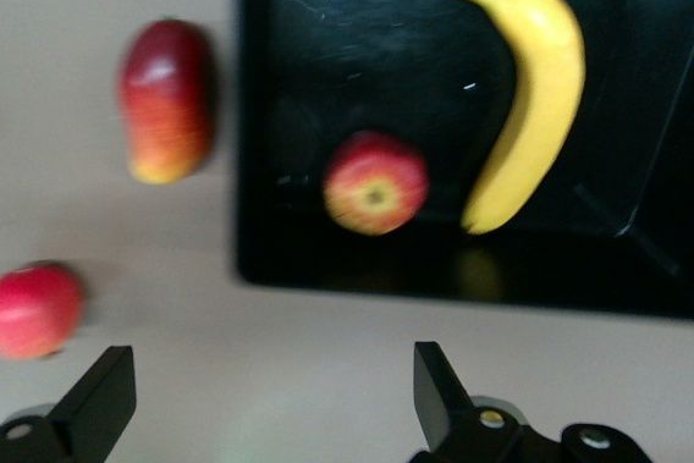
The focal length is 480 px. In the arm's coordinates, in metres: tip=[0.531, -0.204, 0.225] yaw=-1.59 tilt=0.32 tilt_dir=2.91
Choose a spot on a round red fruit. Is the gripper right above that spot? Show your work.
Round red fruit: pixel (27, 310)
Where the gripper would land: (312, 138)
Offset right in the picture: about -0.231 m
Offset up in the picture: about -0.123 m
Picture right, in the arm's axes = (cos(yaw), sin(yaw)) = (cos(-1.59), sin(-1.59)) = (-0.019, -1.000)
Picture up, in the arm's axes = (-sin(yaw), cos(yaw)) = (1.000, -0.019)
Move = offset right * picture right + offset up * picture up = -0.231 * (-0.019, -1.000) + (-0.123) * (1.000, -0.019) = (-0.119, 0.233) m
Target = tip + move = (0.531, -0.204) + (-0.119, 0.233) = (0.412, 0.029) m
Length of the move = sqrt((-0.119)^2 + 0.233^2) = 0.262 m
Lined up (within 0.02 m)? 0.262 >= 0.02, so no
